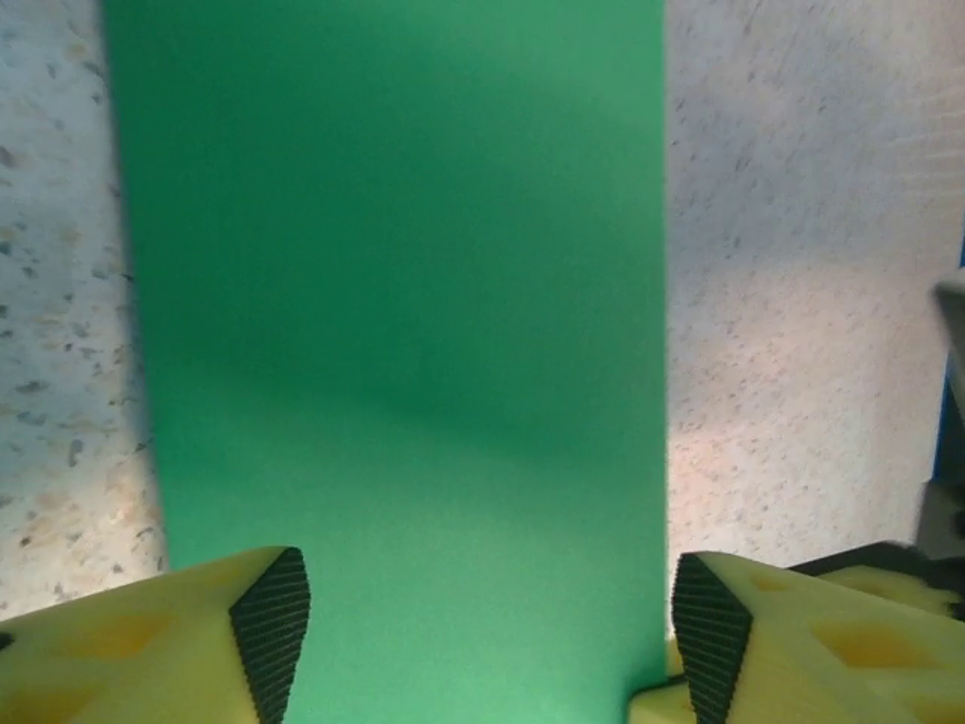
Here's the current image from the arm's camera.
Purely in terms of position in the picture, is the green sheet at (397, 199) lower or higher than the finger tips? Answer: Higher.
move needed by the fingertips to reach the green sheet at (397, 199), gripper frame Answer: 0.9 inches left, then 1.8 inches up, then 2.7 inches forward.
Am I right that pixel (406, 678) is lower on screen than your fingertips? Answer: Yes.
